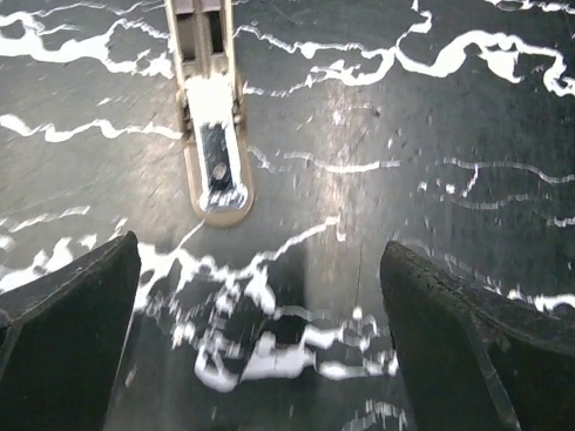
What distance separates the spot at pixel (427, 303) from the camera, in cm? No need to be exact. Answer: 11 centimeters.
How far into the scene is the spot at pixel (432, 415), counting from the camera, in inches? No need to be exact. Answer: 4 inches.
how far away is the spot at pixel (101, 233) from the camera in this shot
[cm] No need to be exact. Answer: 19 centimeters.
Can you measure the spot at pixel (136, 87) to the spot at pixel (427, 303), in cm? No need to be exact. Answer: 15 centimeters.
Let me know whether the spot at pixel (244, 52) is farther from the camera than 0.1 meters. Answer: Yes.
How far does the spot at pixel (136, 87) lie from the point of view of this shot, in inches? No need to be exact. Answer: 8 inches.
